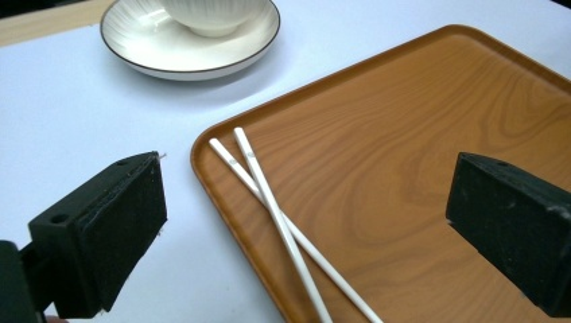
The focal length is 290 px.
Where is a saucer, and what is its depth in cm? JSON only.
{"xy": [158, 45], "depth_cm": 31.1}
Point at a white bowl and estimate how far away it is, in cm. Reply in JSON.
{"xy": [213, 16], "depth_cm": 28.0}
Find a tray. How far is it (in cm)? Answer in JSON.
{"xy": [360, 137], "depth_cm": 25.9}
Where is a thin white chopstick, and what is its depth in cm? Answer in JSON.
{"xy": [222, 152], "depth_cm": 23.4}
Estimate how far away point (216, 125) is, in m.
0.241
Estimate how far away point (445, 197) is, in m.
0.230
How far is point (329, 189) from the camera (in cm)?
22.7
